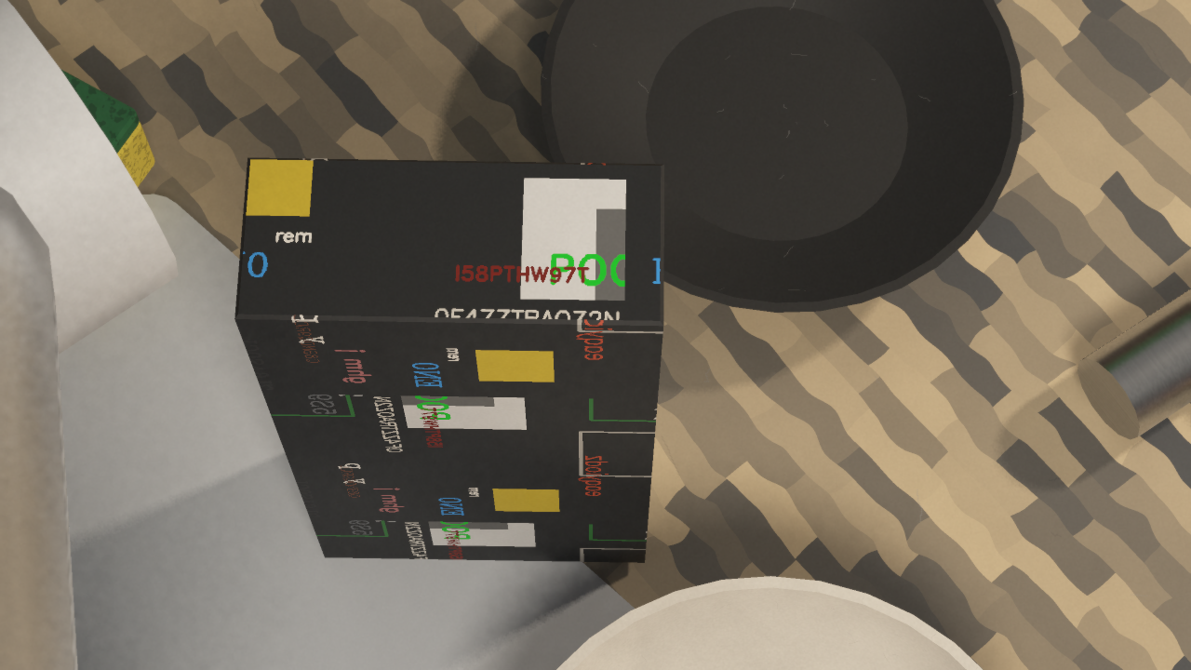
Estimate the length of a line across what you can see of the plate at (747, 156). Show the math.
Real span ≈ 13.4 cm
Edge pixels: (552, 156), (1015, 156)
Span in the image = 1015 - 552 = 463 px
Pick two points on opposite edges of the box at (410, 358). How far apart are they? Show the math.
Real span ≈ 8.9 cm
Edge pixels: (249, 356), (660, 363)
Span in the image = √((660 - 249)² + (363 - 356)²) = 411 px
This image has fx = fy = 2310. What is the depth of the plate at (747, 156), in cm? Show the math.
Depth = focal length × real span / span in the image = 2310 × 13.4 / 463 = 66.9 cm
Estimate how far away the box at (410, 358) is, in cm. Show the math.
Depth = focal length × real span / span in the image = 2310 × 8.9 / 411 = 50.0 cm
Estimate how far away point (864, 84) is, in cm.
69.8
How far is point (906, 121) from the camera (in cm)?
69.4
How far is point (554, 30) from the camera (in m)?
0.682
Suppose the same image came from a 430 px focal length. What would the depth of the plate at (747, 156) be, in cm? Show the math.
Depth = focal length × real span / span in the image = 430 × 13.4 / 463 = 12.4 cm
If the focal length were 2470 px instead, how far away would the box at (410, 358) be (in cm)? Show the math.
Depth = focal length × real span / span in the image = 2470 × 8.9 / 411 = 53.5 cm
